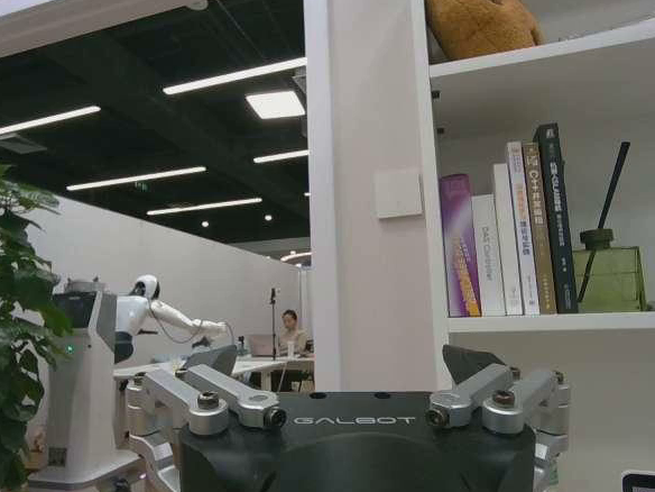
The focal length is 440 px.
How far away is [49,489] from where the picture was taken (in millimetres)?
2226

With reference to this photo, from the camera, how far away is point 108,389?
98.34 inches

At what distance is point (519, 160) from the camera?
0.612 meters

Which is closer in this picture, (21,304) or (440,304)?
(440,304)

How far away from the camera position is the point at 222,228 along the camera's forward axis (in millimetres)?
7390

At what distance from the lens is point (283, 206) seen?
7.235 metres

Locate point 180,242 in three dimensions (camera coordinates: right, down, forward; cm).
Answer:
(-177.5, -4.8, 525.8)

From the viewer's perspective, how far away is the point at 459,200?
24.98 inches

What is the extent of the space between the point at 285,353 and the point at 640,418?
160.90 inches

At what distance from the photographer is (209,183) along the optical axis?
24.354ft

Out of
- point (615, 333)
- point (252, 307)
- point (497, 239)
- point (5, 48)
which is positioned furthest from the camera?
point (252, 307)

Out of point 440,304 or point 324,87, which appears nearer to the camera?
point 440,304

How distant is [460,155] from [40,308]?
6.106 feet

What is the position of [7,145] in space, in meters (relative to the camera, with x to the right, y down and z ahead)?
(-4.618, -1.449, 6.224)

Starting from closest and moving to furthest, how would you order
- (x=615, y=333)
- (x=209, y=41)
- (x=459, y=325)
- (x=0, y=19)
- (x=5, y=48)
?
(x=459, y=325) → (x=615, y=333) → (x=0, y=19) → (x=5, y=48) → (x=209, y=41)

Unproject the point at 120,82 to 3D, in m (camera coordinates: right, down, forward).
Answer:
(-2.159, -1.704, 4.545)

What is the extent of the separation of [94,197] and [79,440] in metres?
6.074

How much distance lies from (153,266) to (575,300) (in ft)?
15.630

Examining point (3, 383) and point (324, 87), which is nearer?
point (324, 87)

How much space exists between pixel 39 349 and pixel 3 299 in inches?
14.32

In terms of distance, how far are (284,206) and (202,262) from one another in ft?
6.753

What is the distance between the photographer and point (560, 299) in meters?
0.573

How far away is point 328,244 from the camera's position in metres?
0.875
